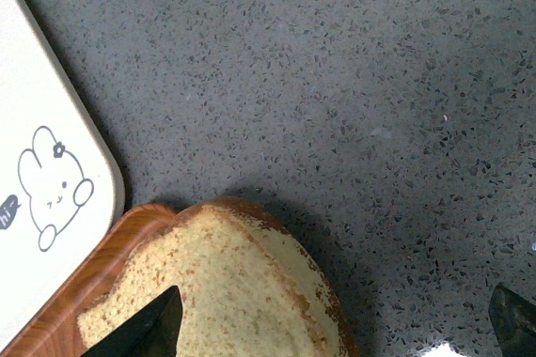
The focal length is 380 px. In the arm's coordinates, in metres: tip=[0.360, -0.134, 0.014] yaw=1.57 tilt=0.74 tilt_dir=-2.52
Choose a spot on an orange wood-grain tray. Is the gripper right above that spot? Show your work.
Orange wood-grain tray: pixel (48, 345)
Where the gripper would land: (385, 274)
Gap right in the image: about -0.220 m
Gap up in the image: about -0.060 m
Image right, in the arm's axes = (cos(yaw), sin(yaw)) = (cos(1.57), sin(1.57)) = (0.001, 1.000)
Image up, in the arm's axes = (-sin(yaw), cos(yaw)) = (-1.000, 0.001)
Move = gap right * image right + gap up * image up = -0.220 * (0.001, 1.000) + (-0.060) * (-1.000, 0.001) = (0.060, -0.220) m
Target = tip + move = (0.360, -0.134) + (0.060, -0.220) = (0.420, -0.354) m
Distance to move = sqrt(0.060^2 + (-0.220)^2) = 0.228 m
Lined up (within 0.02 m)? 0.228 >= 0.02, so no
